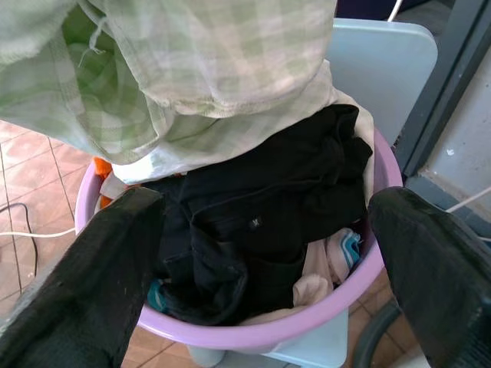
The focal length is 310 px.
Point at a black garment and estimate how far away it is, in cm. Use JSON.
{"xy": [244, 216], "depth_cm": 26.1}
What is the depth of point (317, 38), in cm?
16.8
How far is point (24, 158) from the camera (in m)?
1.26
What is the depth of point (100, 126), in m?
0.19
